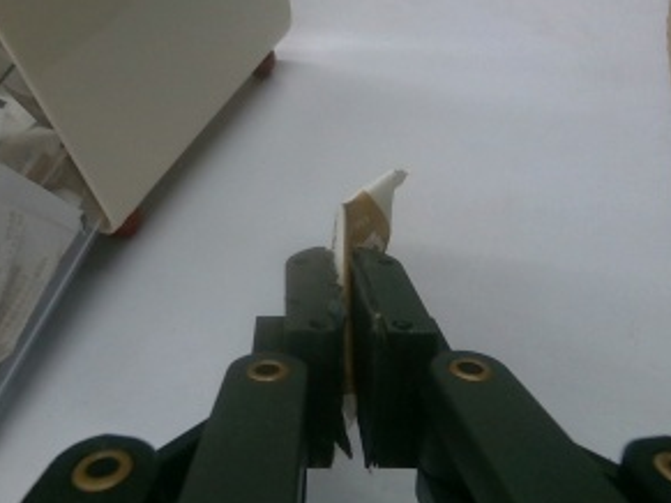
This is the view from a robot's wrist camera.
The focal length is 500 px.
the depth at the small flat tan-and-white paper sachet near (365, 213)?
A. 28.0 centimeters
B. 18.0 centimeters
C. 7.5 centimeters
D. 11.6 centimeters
D

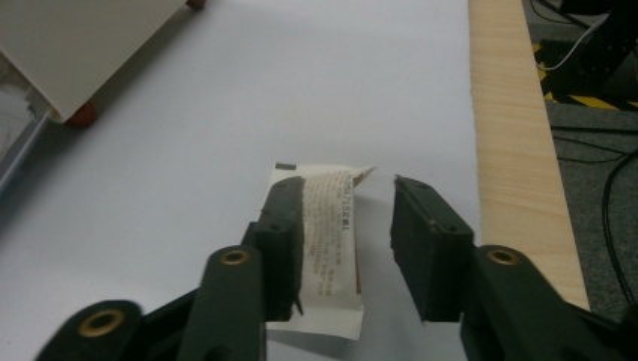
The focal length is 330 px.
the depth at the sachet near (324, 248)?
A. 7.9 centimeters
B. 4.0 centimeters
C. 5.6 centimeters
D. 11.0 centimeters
D

